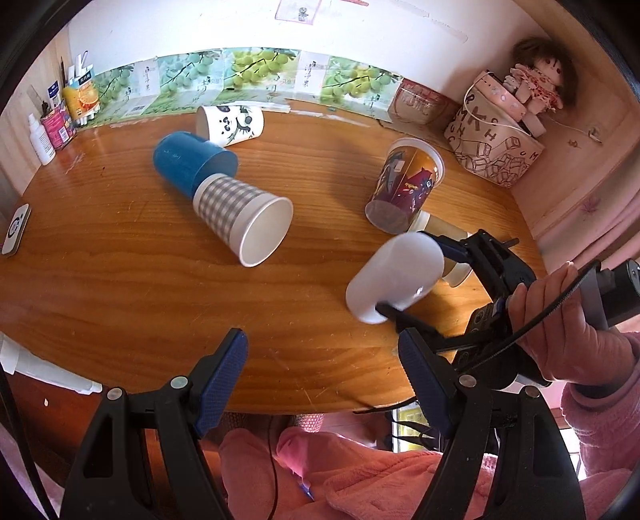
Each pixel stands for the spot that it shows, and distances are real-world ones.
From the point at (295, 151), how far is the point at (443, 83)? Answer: Somewhere around 15.1 inches.
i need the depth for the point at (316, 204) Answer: Roughly 11.5 inches.
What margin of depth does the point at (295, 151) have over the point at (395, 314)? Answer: By about 5.6 inches.
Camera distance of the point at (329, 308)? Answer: 9.4 inches.
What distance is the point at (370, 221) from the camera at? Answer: Roughly 11.6 inches.
